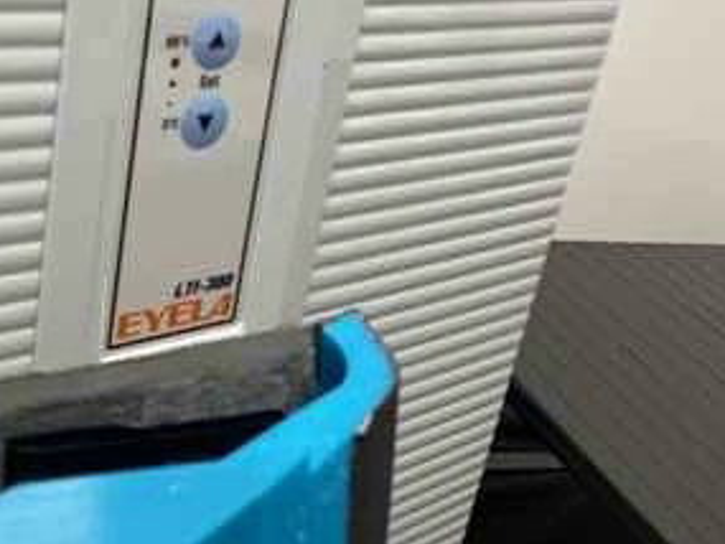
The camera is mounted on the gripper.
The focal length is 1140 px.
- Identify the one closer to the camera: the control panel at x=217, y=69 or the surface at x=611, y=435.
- the control panel at x=217, y=69
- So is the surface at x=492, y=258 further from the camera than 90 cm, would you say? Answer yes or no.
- no
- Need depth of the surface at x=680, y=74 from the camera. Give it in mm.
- 849 mm
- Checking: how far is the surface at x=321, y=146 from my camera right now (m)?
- 0.278 m
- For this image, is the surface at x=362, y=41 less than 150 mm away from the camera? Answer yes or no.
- no
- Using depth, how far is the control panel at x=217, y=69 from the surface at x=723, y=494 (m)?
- 0.277 m
